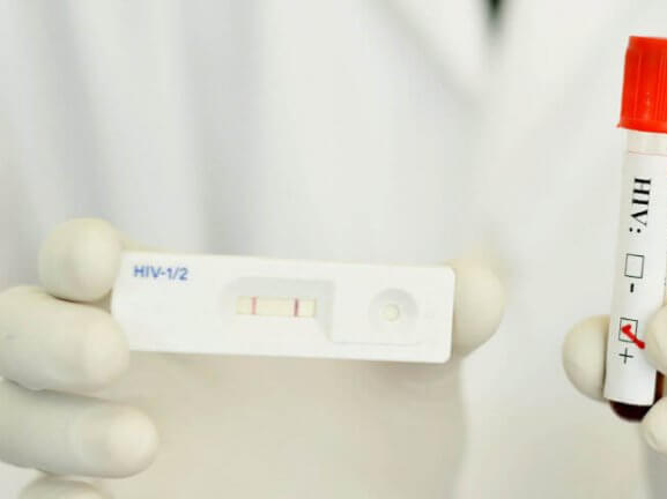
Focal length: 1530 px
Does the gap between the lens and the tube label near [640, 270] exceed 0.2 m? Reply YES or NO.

YES

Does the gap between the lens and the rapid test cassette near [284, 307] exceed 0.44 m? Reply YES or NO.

NO

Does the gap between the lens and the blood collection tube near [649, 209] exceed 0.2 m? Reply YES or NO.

YES

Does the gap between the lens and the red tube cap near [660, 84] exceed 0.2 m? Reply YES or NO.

YES

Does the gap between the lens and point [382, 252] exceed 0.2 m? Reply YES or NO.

YES

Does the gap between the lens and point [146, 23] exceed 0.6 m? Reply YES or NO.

NO

